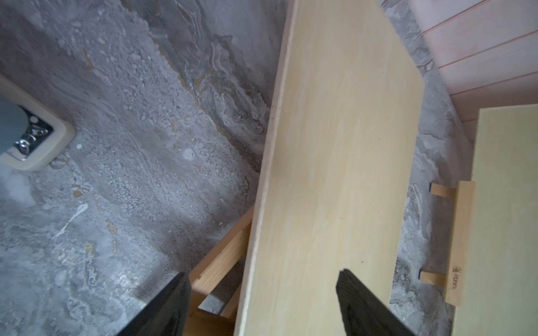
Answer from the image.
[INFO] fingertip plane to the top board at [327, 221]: 7.4 cm
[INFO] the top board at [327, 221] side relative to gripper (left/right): Right
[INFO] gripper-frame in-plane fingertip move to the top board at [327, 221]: Right: 5.9 cm and down: 2.8 cm
